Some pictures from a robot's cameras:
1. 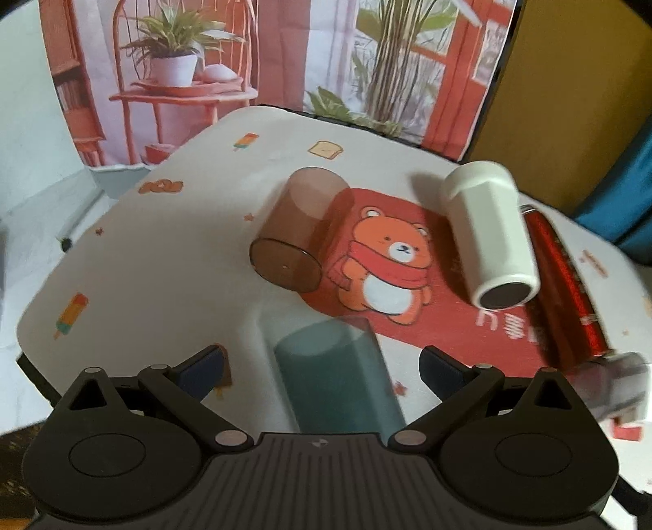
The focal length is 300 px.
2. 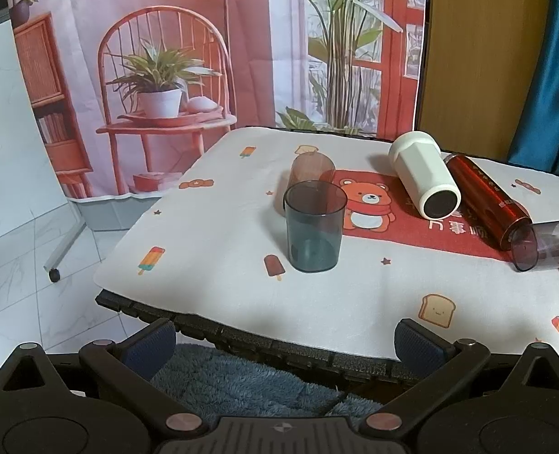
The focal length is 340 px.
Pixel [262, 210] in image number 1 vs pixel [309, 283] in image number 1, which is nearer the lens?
pixel [309, 283] in image number 1
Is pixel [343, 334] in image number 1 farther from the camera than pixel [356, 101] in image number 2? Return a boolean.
false
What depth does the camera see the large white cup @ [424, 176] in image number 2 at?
449 mm
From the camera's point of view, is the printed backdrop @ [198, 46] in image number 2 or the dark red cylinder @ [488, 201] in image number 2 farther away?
the printed backdrop
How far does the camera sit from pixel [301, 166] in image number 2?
478 mm
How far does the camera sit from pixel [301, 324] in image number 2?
346 mm
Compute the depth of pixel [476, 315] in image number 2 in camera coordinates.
336 mm
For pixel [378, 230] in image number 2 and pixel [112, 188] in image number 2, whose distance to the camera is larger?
pixel [112, 188] in image number 2
